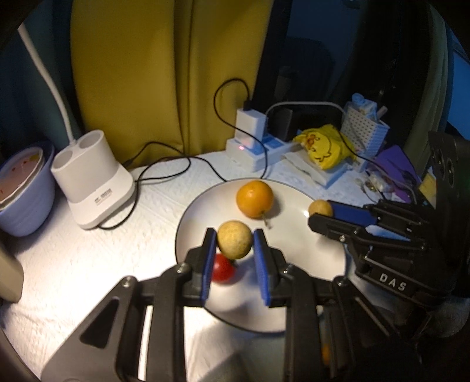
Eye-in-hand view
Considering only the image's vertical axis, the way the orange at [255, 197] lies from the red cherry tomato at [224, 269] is up.
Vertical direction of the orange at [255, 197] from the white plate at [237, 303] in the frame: up
